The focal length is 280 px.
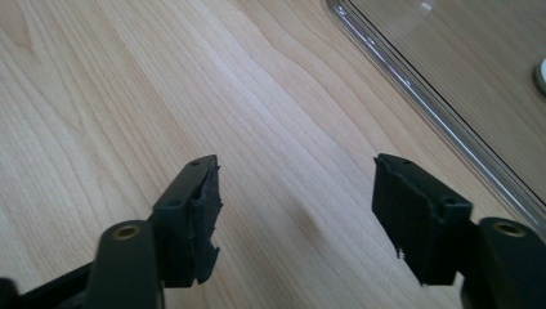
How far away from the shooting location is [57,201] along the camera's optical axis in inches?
4.54

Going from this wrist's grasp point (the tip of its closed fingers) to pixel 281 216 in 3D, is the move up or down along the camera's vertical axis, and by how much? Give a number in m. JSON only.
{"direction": "down", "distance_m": 0.022}

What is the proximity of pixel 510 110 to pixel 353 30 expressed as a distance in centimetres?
11.3

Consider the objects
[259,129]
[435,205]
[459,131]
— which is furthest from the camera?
[459,131]

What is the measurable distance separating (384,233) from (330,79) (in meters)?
0.088

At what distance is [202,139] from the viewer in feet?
0.444

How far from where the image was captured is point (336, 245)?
0.130 metres

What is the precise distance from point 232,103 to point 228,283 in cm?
8.5

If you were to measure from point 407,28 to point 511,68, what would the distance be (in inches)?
3.07

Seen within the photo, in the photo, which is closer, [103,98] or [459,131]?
[103,98]

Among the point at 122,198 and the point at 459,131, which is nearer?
the point at 122,198

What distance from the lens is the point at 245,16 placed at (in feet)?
0.543

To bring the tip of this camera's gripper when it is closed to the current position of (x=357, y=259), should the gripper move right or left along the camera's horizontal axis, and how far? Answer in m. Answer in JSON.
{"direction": "right", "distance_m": 0.030}

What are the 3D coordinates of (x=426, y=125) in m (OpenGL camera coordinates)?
(0.090, 0.017, -0.162)

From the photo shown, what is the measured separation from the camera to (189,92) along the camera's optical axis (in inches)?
5.62

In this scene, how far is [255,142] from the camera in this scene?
140 millimetres

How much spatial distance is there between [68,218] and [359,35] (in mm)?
181

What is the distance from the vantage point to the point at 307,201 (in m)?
0.134

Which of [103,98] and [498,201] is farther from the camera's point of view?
[498,201]

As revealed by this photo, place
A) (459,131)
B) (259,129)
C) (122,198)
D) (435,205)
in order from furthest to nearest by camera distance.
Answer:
1. (459,131)
2. (259,129)
3. (122,198)
4. (435,205)

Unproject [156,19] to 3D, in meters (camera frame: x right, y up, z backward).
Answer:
(-0.064, 0.074, -0.154)

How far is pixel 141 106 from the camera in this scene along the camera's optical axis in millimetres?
136

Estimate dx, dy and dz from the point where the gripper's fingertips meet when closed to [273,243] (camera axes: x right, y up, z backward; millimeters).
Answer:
(-8, -34, -13)

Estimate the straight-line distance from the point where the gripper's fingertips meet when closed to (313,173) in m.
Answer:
0.030

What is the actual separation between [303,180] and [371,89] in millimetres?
72

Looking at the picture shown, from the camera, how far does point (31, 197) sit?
0.114 m

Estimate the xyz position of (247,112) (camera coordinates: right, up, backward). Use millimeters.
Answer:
(-13, 21, -144)
